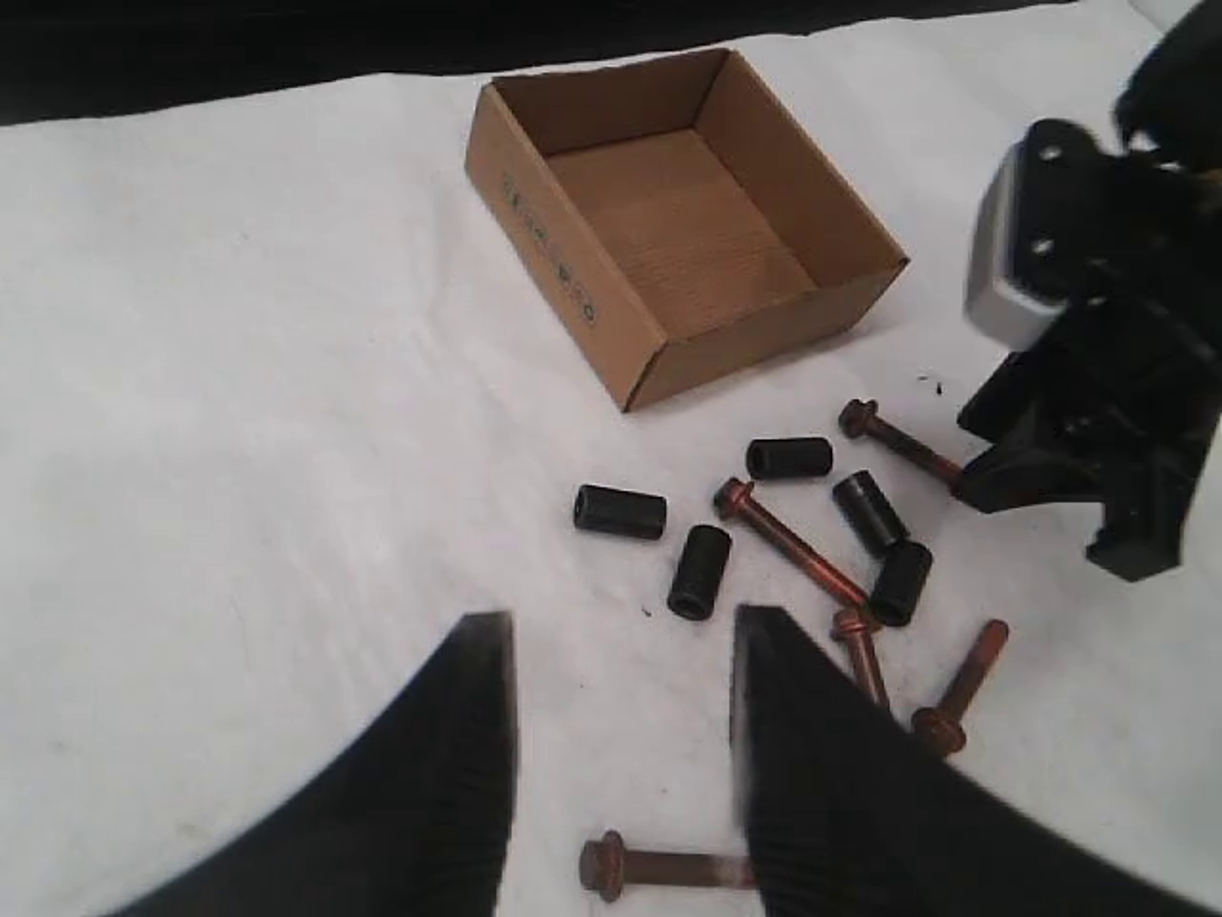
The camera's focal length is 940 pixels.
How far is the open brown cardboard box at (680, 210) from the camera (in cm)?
44.4
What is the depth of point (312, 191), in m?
0.417
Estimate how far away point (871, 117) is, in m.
0.586
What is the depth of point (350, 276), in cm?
40.0
